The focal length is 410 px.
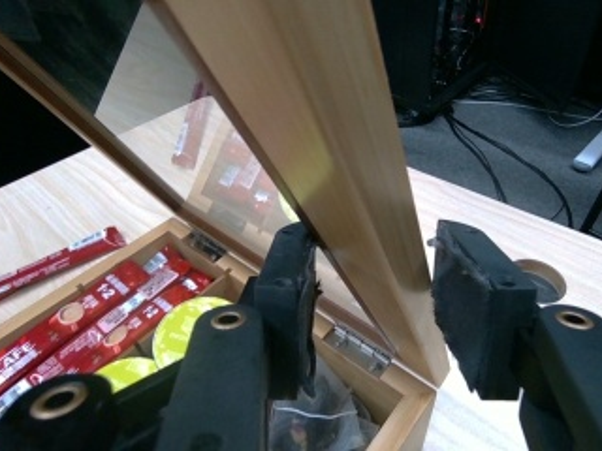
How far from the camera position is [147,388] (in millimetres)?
66

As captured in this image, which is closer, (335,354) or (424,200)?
(335,354)

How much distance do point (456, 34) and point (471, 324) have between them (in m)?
1.889

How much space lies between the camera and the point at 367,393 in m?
0.227

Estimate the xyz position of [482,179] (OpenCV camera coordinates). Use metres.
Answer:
(0.666, -0.169, 1.441)

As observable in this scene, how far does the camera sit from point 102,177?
51.9cm

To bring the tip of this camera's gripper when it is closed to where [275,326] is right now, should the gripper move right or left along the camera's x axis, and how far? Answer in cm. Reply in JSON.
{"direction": "left", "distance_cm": 2.4}

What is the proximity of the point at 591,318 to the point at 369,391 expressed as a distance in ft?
0.587

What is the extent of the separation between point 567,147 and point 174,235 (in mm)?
1720

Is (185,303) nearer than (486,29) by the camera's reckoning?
Yes

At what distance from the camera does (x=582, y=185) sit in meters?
1.364

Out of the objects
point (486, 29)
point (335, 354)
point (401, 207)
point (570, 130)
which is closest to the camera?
point (401, 207)

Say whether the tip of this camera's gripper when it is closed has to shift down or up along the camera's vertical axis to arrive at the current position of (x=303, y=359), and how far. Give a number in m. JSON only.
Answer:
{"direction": "down", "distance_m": 0.019}

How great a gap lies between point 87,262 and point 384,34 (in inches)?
59.18

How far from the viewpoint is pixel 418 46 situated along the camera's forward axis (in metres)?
1.531

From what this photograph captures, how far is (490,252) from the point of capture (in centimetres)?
7.9

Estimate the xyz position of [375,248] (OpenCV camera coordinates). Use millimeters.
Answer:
(15, 5, 82)

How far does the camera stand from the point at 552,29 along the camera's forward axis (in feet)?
4.716

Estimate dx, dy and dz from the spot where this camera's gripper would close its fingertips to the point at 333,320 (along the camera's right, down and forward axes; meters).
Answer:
(0.000, 0.049, 0.126)

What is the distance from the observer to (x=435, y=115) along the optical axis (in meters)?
1.767

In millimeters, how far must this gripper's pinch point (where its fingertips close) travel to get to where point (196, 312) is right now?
168

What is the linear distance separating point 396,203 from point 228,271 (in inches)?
8.33

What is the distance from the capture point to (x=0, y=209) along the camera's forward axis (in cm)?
49.0

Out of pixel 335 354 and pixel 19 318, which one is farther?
pixel 19 318

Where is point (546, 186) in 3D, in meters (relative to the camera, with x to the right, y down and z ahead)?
(0.874, -0.138, 1.374)

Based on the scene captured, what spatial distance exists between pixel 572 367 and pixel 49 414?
0.070 m

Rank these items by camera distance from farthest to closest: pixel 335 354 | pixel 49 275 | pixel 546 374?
1. pixel 49 275
2. pixel 335 354
3. pixel 546 374
